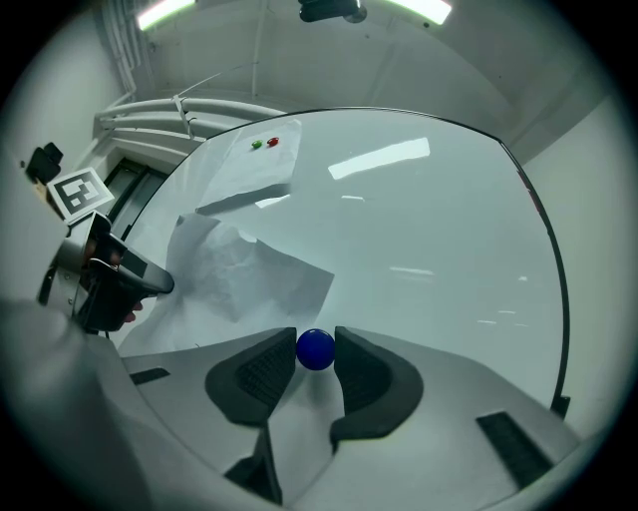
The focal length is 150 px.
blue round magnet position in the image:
(x=315, y=349)
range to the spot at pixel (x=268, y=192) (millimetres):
214
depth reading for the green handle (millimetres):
not found
